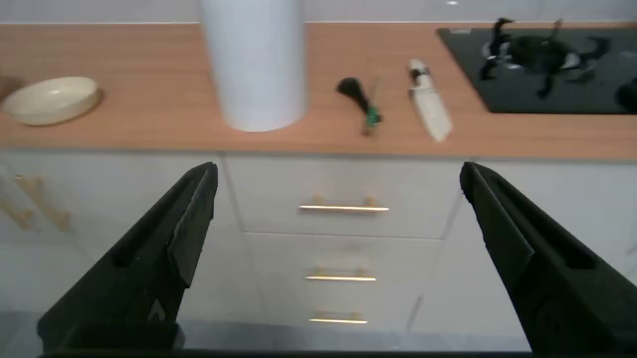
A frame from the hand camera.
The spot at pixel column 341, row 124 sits 46.8 centimeters from the camera.
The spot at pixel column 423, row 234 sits 56.6 centimeters from the camera.
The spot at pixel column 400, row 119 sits 48.1 centimeters from the camera.
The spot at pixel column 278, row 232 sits 58.5 centimeters from the camera.
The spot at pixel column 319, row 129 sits 46.0 centimeters from the camera.
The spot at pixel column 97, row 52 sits 72.1 centimeters from the camera.
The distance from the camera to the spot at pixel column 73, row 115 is 49.3 centimeters.
